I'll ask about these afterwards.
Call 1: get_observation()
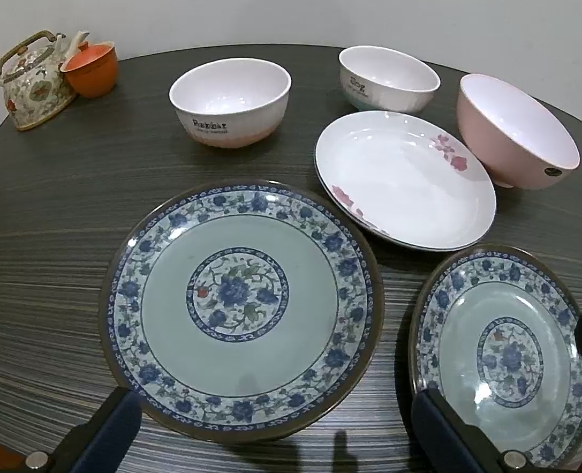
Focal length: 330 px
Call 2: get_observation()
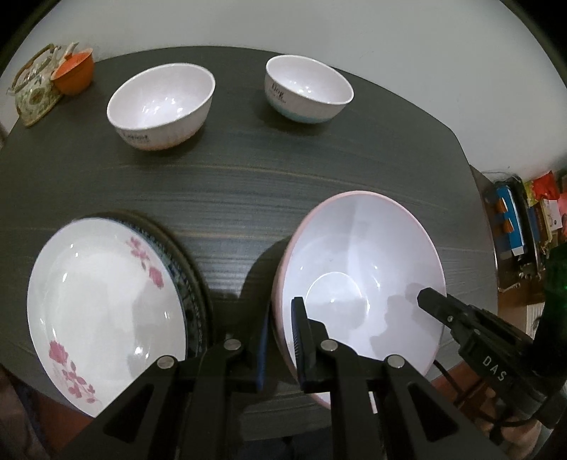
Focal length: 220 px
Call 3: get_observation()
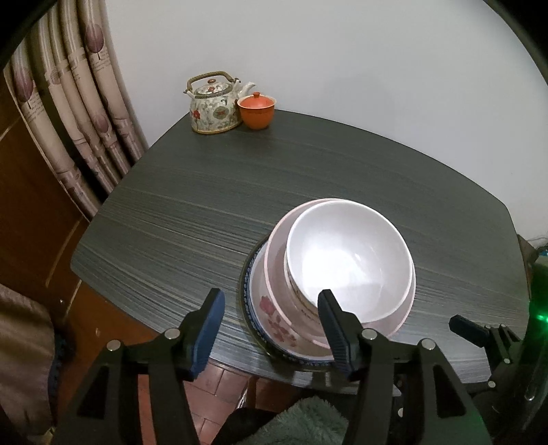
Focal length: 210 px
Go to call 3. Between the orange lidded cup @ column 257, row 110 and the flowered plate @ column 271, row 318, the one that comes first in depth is the flowered plate.
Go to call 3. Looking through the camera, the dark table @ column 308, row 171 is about 15.0 in away.
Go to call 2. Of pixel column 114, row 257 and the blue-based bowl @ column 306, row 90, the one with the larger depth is the blue-based bowl @ column 306, row 90.
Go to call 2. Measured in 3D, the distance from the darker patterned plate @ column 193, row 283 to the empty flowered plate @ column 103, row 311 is 3.7 in.
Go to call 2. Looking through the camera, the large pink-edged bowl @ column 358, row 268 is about 7.6 in away.
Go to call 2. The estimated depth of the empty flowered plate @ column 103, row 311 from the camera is 5.3 in.
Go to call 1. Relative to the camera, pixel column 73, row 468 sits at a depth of 2.0 in.
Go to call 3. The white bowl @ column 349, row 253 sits 7.4 in from the camera.
